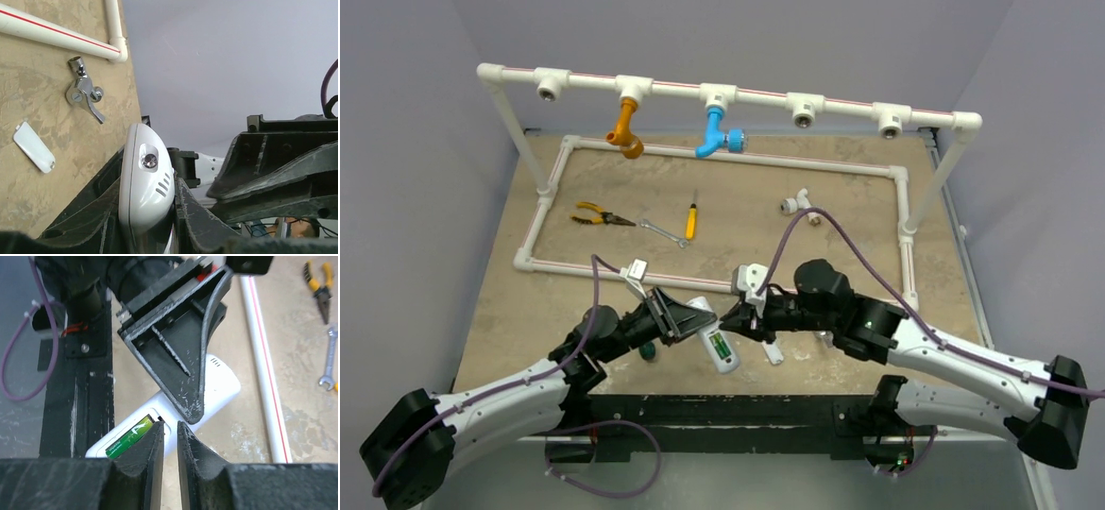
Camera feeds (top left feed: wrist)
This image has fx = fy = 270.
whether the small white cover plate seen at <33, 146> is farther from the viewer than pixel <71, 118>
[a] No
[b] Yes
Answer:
a
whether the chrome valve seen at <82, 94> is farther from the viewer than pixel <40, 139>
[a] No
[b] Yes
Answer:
b
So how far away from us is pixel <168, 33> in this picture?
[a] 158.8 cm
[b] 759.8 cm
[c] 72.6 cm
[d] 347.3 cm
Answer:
c
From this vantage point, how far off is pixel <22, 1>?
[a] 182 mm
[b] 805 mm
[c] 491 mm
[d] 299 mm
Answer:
d
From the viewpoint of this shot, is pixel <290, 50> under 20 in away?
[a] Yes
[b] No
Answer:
b
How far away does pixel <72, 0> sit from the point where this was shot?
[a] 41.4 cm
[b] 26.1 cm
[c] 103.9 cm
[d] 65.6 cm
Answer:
a
